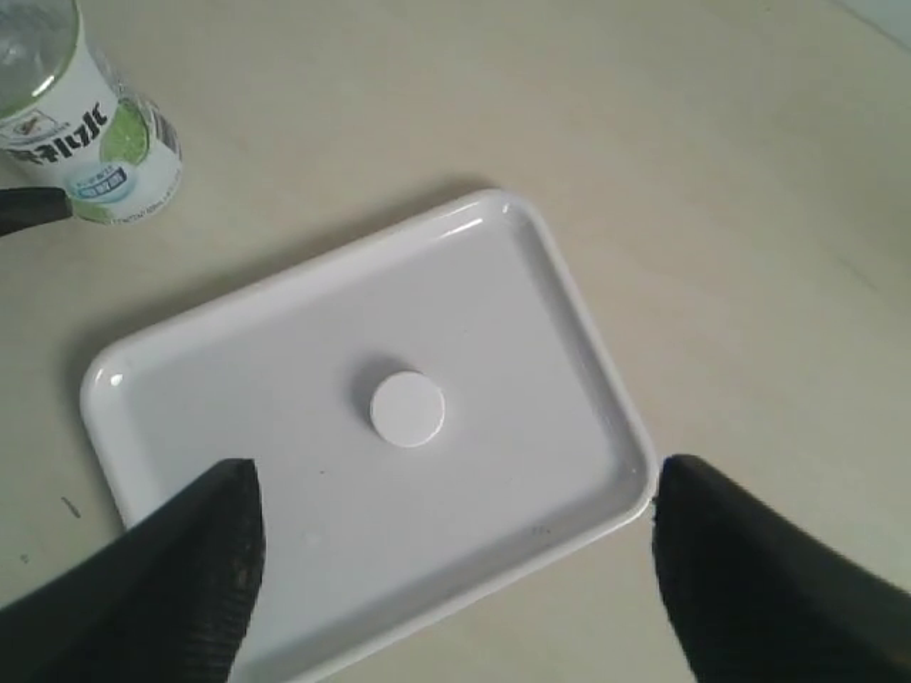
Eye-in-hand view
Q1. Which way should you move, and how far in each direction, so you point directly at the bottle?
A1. The end effector points straight at the bottle after shifting 15.3 cm left and 4.1 cm up.

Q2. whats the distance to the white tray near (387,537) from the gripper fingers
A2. From the fingertips, the distance to the white tray comes to 26.7 cm.

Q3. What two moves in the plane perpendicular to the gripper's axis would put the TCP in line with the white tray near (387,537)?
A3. To center the white tray near (387,537) on the tool axis, the gripper moves 3.4 cm left and 16.6 cm down.

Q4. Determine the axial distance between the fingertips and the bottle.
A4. Looking down the gripper's axis, the fingertips are behind the bottle by 20.0 cm.

